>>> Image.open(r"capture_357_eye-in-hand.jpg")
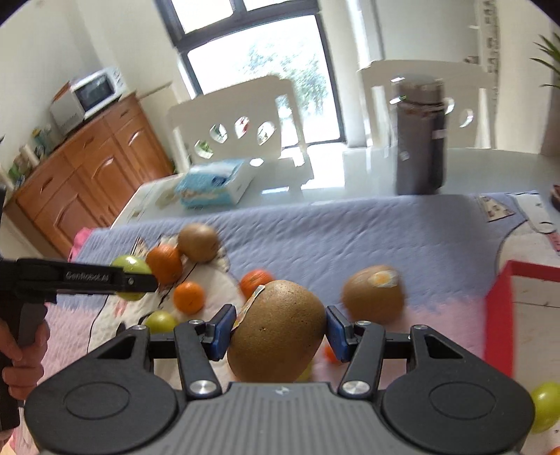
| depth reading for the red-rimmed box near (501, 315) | 16.8 cm |
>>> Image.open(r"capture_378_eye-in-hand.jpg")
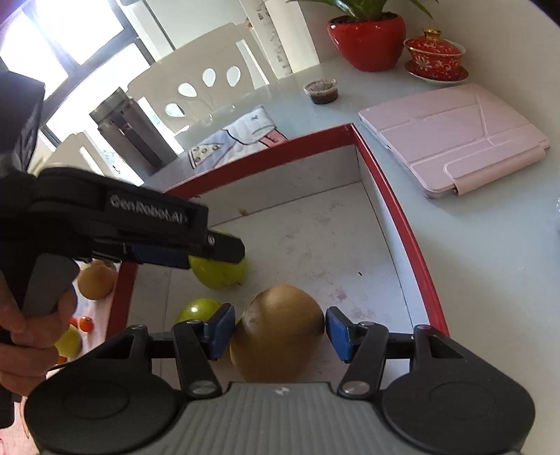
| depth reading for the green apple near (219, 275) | 20.0 cm |
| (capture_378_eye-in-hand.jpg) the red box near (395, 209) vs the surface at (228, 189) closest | the red box near (395, 209) |
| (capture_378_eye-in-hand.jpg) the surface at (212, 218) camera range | 26.4 cm |
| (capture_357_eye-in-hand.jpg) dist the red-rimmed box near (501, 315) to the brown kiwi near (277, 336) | 21.1 cm |
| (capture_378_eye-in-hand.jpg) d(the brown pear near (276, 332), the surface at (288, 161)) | 15.3 cm |
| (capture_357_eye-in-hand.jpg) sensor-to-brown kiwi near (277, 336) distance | 11.0 cm |
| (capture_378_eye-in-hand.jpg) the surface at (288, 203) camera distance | 25.5 cm |
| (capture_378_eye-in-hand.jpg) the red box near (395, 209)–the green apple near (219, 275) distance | 13.6 cm |
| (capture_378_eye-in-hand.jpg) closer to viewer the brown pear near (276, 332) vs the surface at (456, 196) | the brown pear near (276, 332) |
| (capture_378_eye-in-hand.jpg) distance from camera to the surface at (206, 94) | 57.0 cm |
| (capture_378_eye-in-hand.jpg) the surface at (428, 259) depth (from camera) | 19.5 cm |
